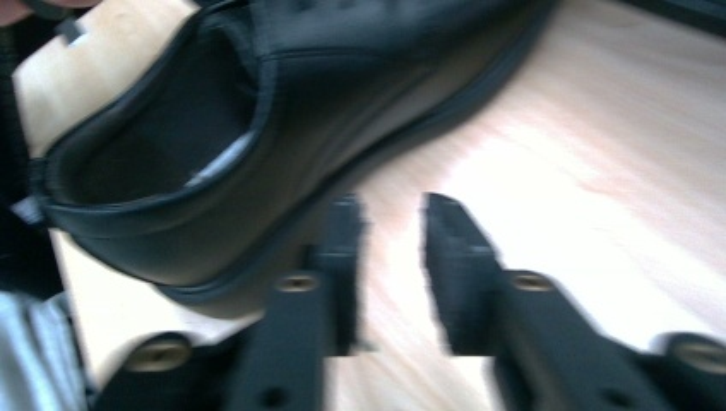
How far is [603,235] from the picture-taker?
158 millimetres

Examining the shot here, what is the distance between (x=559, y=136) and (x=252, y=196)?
148mm

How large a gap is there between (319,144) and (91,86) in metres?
0.301

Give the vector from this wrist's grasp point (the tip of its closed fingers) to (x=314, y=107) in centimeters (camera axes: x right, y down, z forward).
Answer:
(-2.6, -4.1, 1.8)

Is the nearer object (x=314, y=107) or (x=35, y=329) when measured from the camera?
(x=314, y=107)

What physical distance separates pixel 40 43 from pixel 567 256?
52.4cm

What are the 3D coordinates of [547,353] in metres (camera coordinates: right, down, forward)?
(0.027, 0.022, 0.054)

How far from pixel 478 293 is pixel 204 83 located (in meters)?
0.156

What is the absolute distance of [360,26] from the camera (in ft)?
0.447

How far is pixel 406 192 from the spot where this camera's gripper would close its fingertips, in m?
0.084

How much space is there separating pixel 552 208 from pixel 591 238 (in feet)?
0.067

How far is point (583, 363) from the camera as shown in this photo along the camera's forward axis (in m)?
0.052

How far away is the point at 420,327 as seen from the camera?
0.539 feet

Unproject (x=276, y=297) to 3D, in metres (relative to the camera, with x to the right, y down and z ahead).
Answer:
(-0.016, 0.017, 0.068)

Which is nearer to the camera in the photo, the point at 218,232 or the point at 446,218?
the point at 446,218

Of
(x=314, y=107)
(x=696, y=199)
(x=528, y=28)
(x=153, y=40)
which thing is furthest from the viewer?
(x=153, y=40)

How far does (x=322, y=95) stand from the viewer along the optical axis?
0.428 feet

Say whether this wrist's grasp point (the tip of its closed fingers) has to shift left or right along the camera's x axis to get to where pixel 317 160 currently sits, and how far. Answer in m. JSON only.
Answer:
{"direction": "left", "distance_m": 0.026}

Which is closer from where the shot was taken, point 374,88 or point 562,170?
point 374,88

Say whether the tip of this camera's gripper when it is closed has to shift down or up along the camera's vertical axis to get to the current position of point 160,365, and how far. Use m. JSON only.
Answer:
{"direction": "down", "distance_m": 0.018}

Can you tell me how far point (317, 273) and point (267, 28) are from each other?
0.086m

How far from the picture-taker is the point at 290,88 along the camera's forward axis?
12.1 centimetres

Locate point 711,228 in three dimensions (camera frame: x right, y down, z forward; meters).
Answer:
(0.140, 0.009, 0.148)

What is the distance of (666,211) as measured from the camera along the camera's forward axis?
0.155 m

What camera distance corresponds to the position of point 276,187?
14.3 centimetres

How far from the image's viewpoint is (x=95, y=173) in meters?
0.146

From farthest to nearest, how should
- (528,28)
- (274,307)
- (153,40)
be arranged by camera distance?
(153,40)
(528,28)
(274,307)
